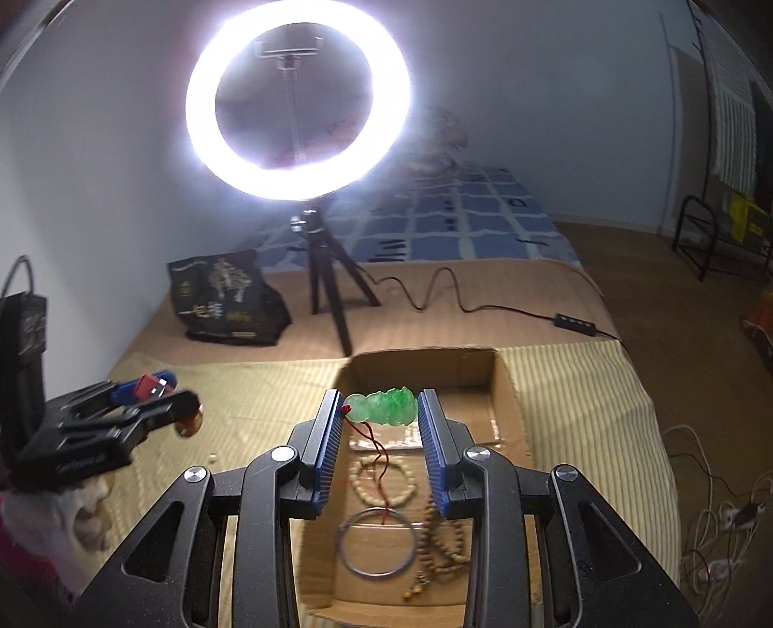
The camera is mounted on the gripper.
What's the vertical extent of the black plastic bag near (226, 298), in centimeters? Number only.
14
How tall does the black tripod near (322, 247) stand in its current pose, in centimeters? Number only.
18
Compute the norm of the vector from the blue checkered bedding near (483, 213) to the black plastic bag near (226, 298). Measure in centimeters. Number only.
71
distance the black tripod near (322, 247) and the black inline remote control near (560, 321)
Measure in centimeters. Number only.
36
